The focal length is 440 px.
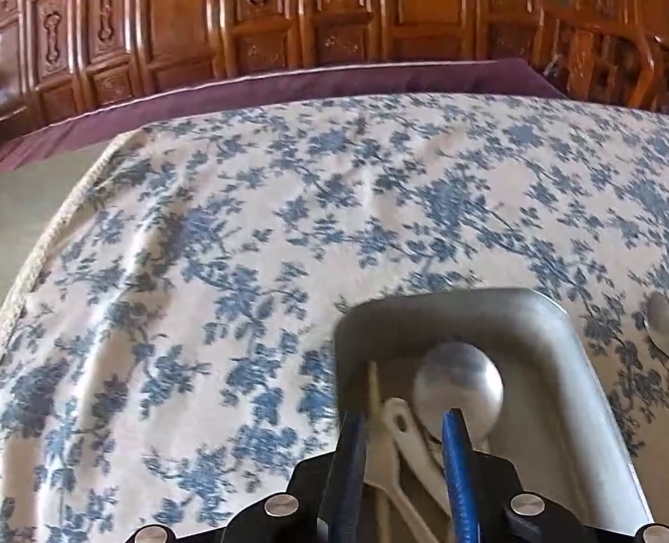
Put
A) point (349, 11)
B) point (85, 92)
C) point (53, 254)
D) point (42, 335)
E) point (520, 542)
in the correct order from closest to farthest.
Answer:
point (520, 542) < point (42, 335) < point (53, 254) < point (349, 11) < point (85, 92)

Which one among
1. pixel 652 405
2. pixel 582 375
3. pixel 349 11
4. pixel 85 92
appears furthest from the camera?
pixel 85 92

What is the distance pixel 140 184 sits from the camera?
18.06 inches

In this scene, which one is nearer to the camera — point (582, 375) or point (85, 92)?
point (582, 375)

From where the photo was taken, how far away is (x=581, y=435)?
18.3 centimetres

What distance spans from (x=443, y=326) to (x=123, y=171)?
0.437 m

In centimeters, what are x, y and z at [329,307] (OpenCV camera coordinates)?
(-0.4, 2.4, 29.3)

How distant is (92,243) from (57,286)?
0.198 feet

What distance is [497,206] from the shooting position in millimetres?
367

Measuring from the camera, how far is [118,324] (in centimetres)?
29.2

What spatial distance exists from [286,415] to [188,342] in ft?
0.303

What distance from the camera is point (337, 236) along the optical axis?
0.349 meters

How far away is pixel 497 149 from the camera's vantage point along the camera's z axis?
0.451 meters

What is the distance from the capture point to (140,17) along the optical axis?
104.7 centimetres

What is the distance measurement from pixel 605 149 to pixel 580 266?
0.858 feet

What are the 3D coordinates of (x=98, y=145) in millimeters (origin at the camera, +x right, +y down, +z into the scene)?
(-368, -198, 579)

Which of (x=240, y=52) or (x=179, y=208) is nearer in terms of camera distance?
(x=179, y=208)

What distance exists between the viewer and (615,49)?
0.704 metres

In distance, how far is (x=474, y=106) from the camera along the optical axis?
54.7 cm

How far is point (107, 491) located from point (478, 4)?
131.7cm

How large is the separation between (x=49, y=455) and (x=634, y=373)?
387 millimetres

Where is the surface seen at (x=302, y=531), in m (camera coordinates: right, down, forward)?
(-0.008, 0.050, 0.073)

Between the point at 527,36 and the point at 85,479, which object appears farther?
the point at 527,36
